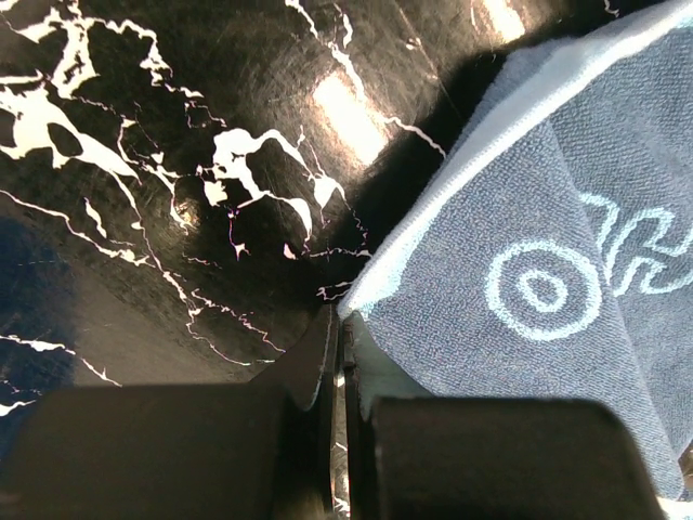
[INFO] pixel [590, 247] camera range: 15.3cm.
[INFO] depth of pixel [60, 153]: 11.6cm.
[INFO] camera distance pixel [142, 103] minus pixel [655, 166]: -3.7cm.
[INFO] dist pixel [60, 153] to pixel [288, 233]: 6.8cm.
